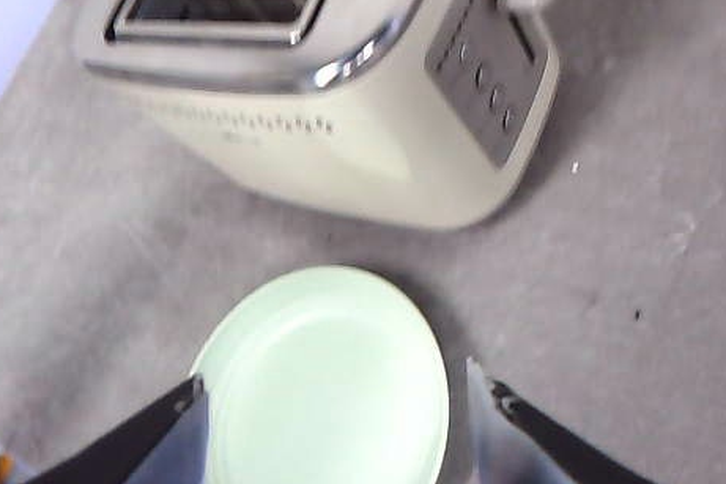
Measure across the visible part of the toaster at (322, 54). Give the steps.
Real size ~ 28.7 cm
Endpoints: (77, 54), (556, 54)
Apparent size = 556 - 77 = 479 px
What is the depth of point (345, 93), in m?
0.322
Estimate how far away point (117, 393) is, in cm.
56.0
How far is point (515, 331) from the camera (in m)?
0.411
